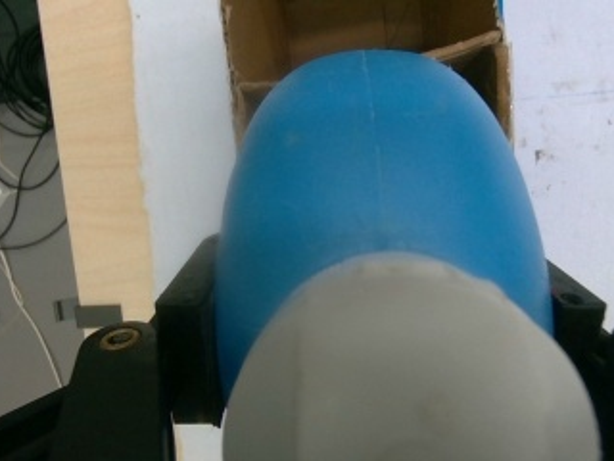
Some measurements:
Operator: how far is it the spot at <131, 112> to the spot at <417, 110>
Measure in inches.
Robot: They're about 13 inches apart.
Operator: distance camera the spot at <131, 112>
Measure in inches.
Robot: The spot at <131, 112> sits about 14 inches away.
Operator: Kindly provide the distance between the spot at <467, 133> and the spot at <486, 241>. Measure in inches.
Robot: They're about 1 inch apart.
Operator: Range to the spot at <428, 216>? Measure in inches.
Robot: It's roughly 3 inches from the lens.
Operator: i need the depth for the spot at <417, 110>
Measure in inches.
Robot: It's 3 inches away.
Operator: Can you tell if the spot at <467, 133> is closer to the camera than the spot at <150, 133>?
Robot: Yep
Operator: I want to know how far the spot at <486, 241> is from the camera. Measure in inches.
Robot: About 3 inches from the camera.
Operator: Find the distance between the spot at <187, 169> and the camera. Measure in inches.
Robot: Estimated at 13 inches.
